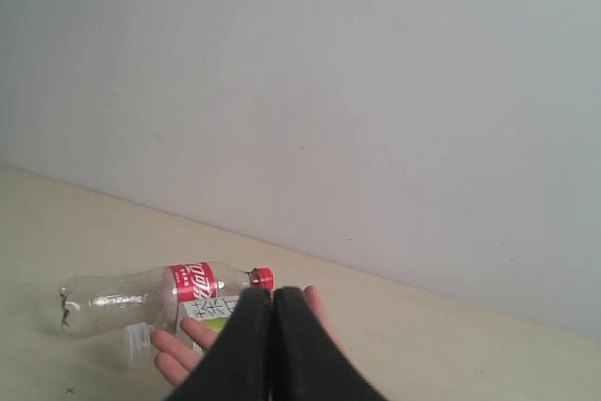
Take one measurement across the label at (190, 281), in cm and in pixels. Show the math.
Physical size: about 4.3 cm
Endpoints: (176, 284), (214, 278)
Size in the image = sqrt((214 - 176)^2 + (284 - 278)^2) = 38 px
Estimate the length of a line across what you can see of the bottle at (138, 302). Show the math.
Physical size: about 23.6 cm
Endpoints: (61, 312), (272, 287)
Size in the image = sqrt((272 - 61)^2 + (312 - 287)^2) = 212 px
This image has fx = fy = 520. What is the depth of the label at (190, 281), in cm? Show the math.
Distance from the camera = focal length * physical size / size in the image = 520 * 4.3 / 38 = 58.8 cm
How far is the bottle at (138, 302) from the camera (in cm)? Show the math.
Distance from the camera = focal length * physical size / size in the image = 520 * 23.6 / 212 = 57.9 cm
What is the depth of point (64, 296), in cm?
54.2
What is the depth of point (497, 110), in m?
0.632
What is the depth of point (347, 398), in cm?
7.4
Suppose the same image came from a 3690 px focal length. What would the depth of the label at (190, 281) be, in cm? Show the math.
Distance from the camera = focal length * physical size / size in the image = 3690 * 4.3 / 38 = 417.6 cm
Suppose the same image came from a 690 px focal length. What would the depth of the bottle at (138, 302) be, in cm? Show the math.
Distance from the camera = focal length * physical size / size in the image = 690 * 23.6 / 212 = 76.8 cm
